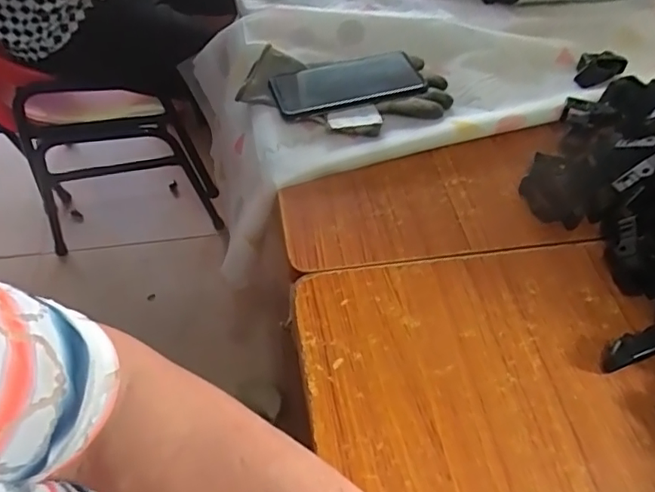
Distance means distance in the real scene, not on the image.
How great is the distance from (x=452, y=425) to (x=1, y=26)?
86.5 cm

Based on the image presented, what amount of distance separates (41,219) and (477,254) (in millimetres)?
1142

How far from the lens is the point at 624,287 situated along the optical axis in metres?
0.446

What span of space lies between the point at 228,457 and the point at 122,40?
75.0 centimetres

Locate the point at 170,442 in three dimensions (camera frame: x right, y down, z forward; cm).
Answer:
(-8.6, 10.7, 29.0)

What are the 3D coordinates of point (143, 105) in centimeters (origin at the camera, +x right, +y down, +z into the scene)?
(-32.1, -24.6, 93.3)

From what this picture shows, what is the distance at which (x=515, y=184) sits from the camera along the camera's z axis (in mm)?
513

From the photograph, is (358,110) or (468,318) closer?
(468,318)

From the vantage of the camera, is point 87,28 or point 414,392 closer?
point 414,392

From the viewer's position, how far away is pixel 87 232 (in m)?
1.181

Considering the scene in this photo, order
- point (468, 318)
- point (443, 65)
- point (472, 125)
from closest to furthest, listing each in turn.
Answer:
point (468, 318) → point (472, 125) → point (443, 65)

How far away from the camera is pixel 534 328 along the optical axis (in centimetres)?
42.3

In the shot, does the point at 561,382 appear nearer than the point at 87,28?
Yes

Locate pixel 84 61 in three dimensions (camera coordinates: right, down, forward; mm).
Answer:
(-387, -293, 847)

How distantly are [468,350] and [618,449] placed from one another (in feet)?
0.388

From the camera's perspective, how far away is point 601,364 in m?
0.405

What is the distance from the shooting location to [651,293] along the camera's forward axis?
0.439 meters

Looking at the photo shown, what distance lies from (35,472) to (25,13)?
773mm

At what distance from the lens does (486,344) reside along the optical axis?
16.33 inches

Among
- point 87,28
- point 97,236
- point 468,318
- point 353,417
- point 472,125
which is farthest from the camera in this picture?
point 97,236

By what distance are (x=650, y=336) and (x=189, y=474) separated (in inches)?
13.48

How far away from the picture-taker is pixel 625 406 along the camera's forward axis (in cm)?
38.9

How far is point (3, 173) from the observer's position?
1.146 meters
